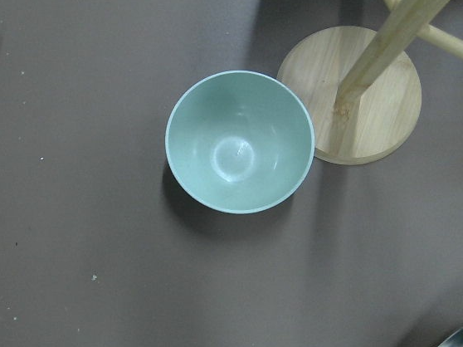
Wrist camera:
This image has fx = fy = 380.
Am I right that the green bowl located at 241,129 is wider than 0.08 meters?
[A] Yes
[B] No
A
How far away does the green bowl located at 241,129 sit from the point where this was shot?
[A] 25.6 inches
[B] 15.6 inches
B
